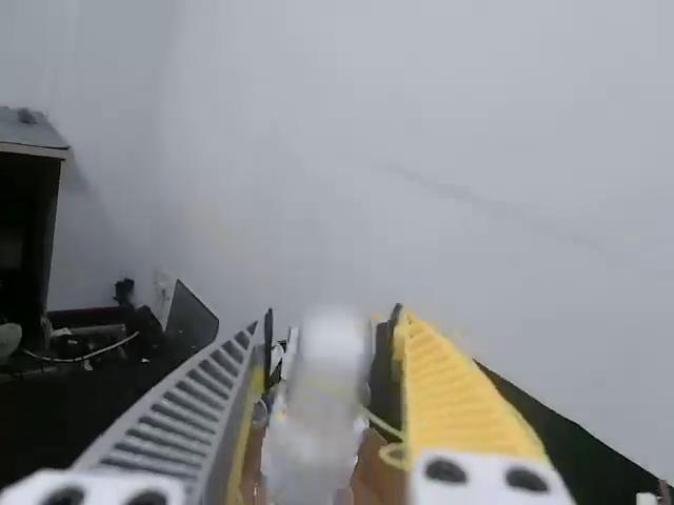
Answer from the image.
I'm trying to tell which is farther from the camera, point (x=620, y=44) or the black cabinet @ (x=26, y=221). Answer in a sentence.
Between point (x=620, y=44) and the black cabinet @ (x=26, y=221), the object deeper in the scene is the black cabinet @ (x=26, y=221).

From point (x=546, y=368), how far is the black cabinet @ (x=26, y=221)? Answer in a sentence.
The estimated distance from the black cabinet @ (x=26, y=221) to point (x=546, y=368) is 194.8 cm.

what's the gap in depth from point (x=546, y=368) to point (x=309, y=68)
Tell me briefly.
The extra depth of point (x=309, y=68) over point (x=546, y=368) is 42.6 cm.

